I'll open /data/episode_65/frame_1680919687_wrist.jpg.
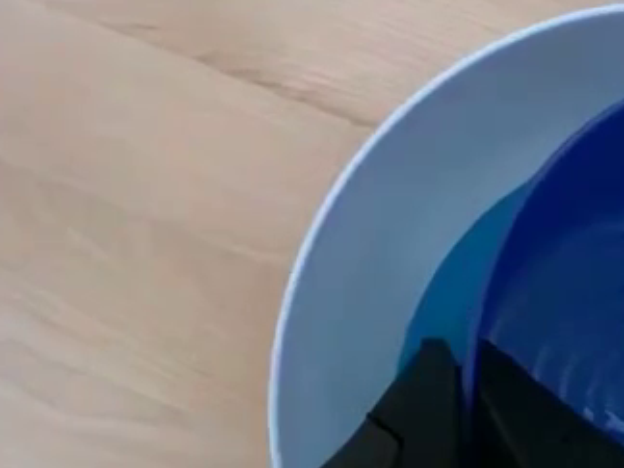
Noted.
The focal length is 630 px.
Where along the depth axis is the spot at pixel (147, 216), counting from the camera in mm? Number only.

182

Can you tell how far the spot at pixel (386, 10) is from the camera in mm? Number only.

179

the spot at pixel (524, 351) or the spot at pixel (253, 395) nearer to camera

spot at pixel (524, 351)

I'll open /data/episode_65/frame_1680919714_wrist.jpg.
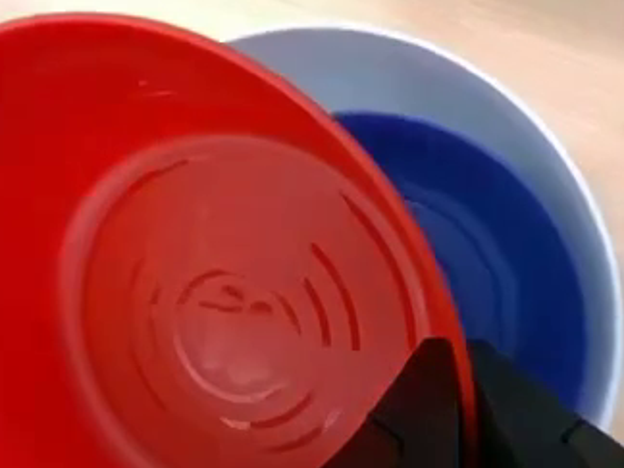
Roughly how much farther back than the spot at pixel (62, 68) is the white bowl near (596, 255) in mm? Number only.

37

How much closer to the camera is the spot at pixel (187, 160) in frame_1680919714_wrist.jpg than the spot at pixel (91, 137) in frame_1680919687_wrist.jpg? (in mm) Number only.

59

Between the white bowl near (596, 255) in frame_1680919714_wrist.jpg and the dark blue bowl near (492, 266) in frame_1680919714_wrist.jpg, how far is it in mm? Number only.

34

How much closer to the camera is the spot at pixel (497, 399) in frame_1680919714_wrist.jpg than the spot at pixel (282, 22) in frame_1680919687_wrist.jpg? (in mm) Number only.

104

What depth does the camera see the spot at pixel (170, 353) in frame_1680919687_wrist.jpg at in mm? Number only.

179

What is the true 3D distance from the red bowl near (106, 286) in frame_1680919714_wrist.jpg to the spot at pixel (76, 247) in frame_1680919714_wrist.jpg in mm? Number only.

10

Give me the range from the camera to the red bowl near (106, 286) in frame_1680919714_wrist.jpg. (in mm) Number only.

140

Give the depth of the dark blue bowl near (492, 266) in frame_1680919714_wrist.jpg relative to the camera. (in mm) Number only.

180

